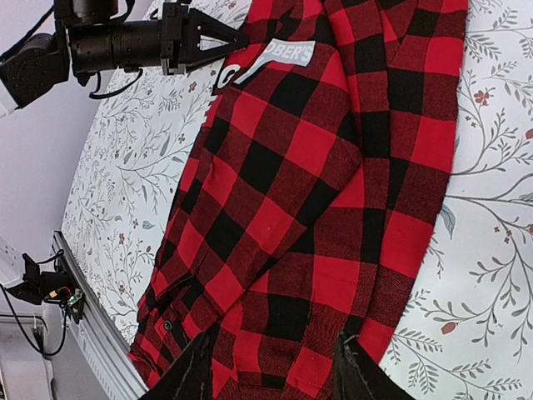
Lining the jaws up with the cloth at pixel 319,166 requires a translation of 4 cm to the right and 2 cm up.
The cloth at pixel 319,166 sits 21 cm from the camera.
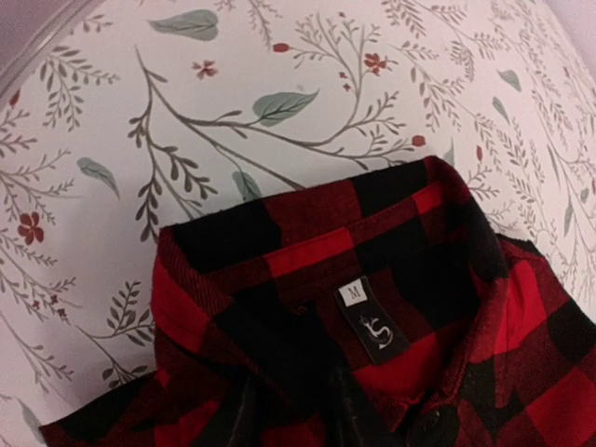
The cloth at pixel 264,365 sits 8 cm from the camera.
